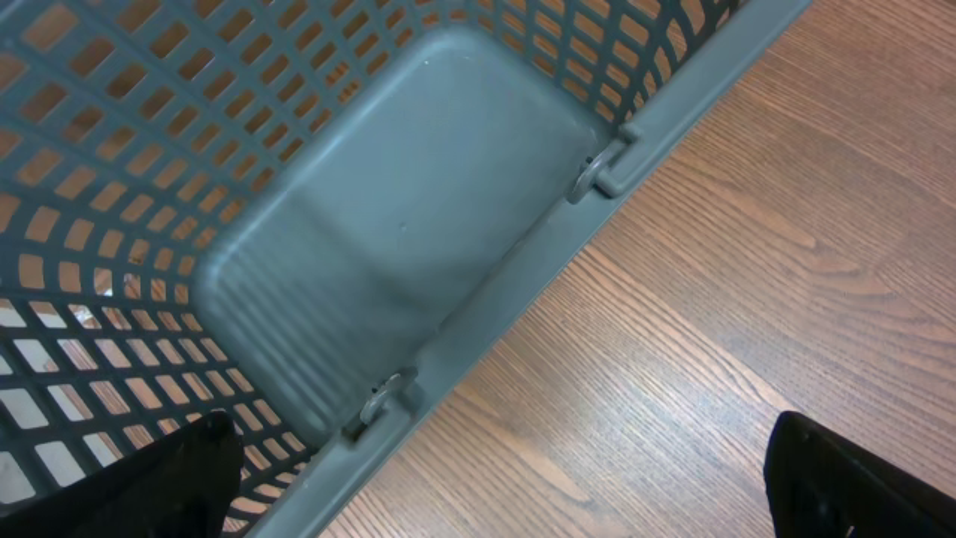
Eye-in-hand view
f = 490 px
To line the gripper up with the grey basket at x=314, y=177, it needs to move 0.155 m to the left.
The gripper's remaining advance to be level with the grey basket is 0.371 m.
